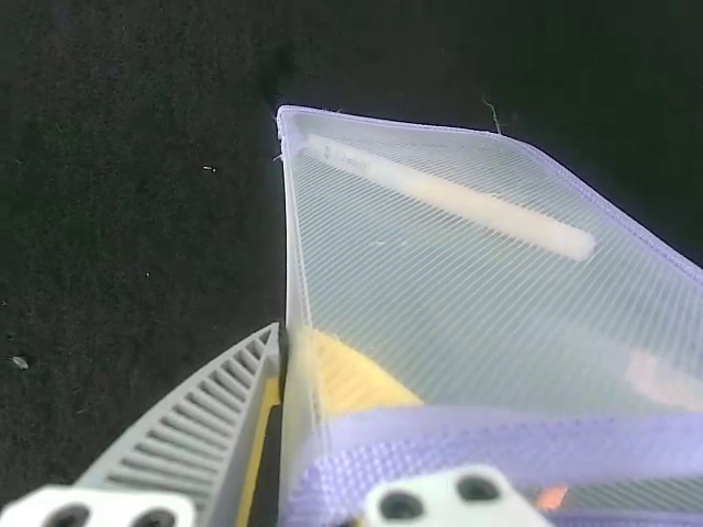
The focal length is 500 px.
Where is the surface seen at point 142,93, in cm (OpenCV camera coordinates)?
(-9.4, -7.8, 23.8)

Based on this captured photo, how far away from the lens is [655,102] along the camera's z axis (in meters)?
0.27

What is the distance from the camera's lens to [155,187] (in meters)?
0.24

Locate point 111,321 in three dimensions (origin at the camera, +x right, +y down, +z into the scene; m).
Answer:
(-0.114, 0.032, 0.250)

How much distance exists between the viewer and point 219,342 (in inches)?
10.16

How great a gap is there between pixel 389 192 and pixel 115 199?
132mm

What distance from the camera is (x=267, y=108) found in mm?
244

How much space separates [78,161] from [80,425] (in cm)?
13.1

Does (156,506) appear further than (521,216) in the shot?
No

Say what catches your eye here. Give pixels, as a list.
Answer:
- pouch (461,309)

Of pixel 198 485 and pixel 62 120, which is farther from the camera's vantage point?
pixel 62 120

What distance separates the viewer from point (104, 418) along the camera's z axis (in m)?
0.26

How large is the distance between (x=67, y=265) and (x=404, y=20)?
20.3cm

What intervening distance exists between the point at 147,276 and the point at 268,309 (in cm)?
6.2

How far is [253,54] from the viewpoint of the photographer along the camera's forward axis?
0.788ft

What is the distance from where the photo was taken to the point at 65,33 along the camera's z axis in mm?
232

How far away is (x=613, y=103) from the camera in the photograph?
269 millimetres

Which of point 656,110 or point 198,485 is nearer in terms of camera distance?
point 198,485
